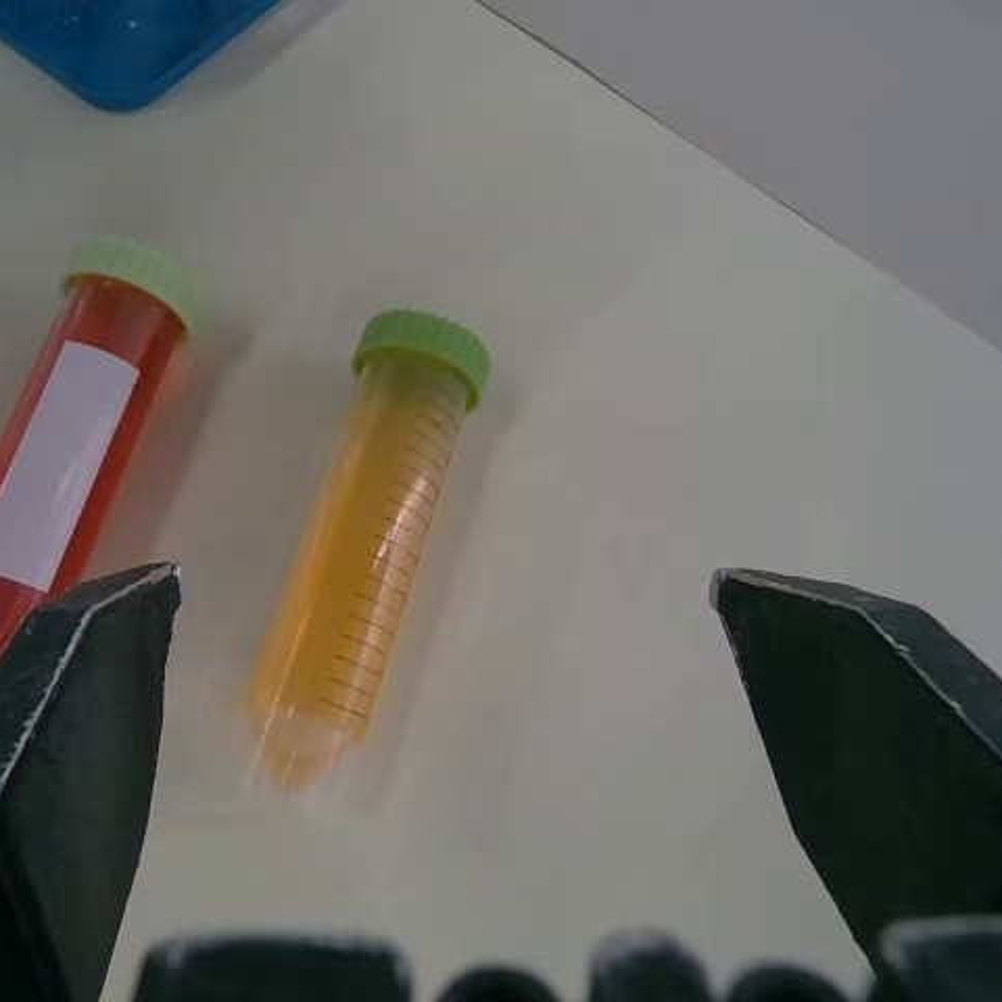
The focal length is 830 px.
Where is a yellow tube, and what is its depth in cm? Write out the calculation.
Position in the image: (370, 543)
Opposite edges: (289, 785), (437, 315)
Size in pixels = sqrt((437 - 289)^2 + (785 - 315)^2) = 493 px
Real size: about 11.4 cm
Distance = focal length * real size / size in pixels = 830 * 11.4 / 493 = 19.2 cm
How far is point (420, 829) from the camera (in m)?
0.186
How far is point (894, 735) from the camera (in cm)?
7.0
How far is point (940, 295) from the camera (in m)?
0.271
